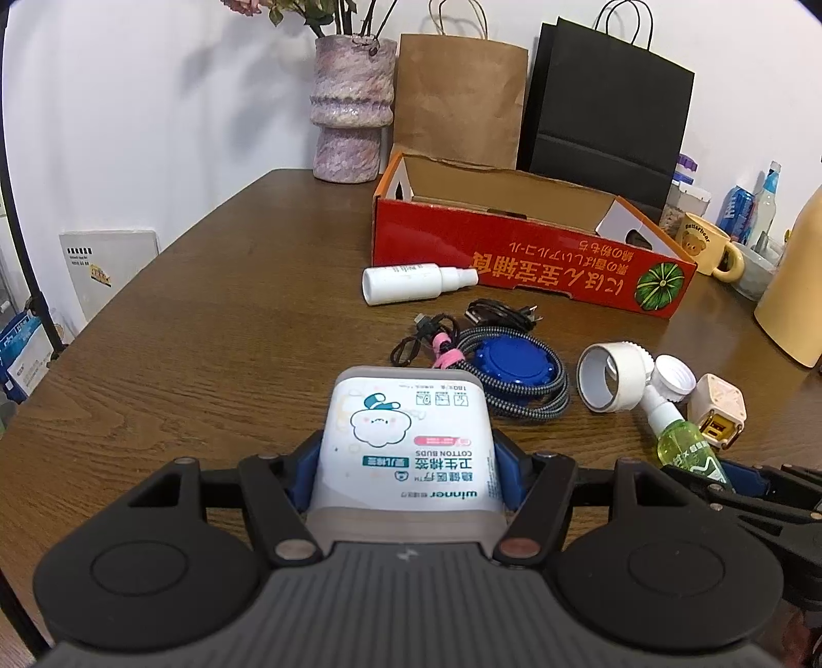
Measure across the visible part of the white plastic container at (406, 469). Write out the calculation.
Actual span: about 5.8 cm
Edges: (319, 459), (495, 462)
Apparent span = sqrt((495 - 319)^2 + (462 - 459)^2) = 176 px
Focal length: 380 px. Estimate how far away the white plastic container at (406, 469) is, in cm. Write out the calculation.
Distance from the camera = focal length * actual span / apparent span = 380 * 5.8 / 176 = 12.5 cm
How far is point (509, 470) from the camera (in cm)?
11.3
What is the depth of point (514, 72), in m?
0.48
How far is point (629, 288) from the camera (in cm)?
33.4
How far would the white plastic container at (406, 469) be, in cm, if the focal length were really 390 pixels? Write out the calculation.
Distance from the camera = focal length * actual span / apparent span = 390 * 5.8 / 176 = 12.9 cm
